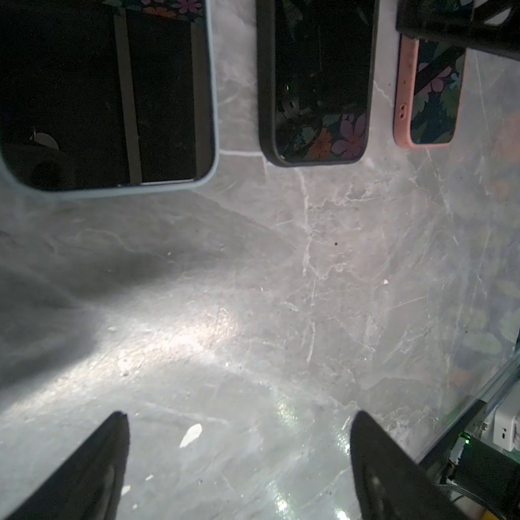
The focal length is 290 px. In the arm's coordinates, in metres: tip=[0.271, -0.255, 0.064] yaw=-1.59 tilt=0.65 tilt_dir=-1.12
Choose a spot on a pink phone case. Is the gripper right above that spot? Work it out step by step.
Pink phone case: pixel (407, 62)
Where the gripper would land: (174, 359)
Error right in the picture ≈ 0.161 m
Error up in the picture ≈ 0.153 m
Picture right, in the arm's axes = (cos(yaw), sin(yaw)) = (cos(-1.59), sin(-1.59)) = (-0.019, -1.000)
Picture up, in the arm's axes = (-sin(yaw), cos(yaw)) = (1.000, -0.019)
Move = error right × picture right + error up × picture up = 0.161 × (-0.019, -1.000) + 0.153 × (1.000, -0.019) = (0.150, -0.164) m
Target = tip + move = (0.271, -0.255) + (0.150, -0.164) = (0.421, -0.419) m
Distance to move = √(0.150² + (-0.164)²) = 0.222 m
Lined up (within 0.02 m)? 0.222 ≥ 0.02, so no
